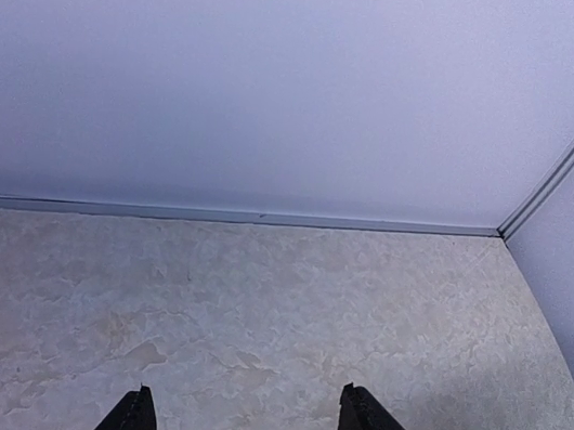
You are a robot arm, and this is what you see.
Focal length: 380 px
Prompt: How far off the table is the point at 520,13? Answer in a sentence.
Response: Measured up from the table, the point at 520,13 is at 16.4 in.

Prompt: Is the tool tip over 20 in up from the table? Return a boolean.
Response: false

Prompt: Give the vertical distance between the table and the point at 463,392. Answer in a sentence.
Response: Relative to the table, the height of the point at 463,392 is 0.0 in.

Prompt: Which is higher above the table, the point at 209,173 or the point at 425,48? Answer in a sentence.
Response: The one that's higher is the point at 425,48.

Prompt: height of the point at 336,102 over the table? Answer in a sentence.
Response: Relative to the table, the height of the point at 336,102 is 7.5 in.

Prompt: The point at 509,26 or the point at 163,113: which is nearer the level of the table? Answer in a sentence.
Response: The one that's lower is the point at 163,113.

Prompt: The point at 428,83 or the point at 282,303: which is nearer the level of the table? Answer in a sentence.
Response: Of the point at 428,83 and the point at 282,303, the point at 282,303 is lower.

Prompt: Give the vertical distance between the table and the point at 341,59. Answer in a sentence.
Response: Measured up from the table, the point at 341,59 is at 9.9 in.

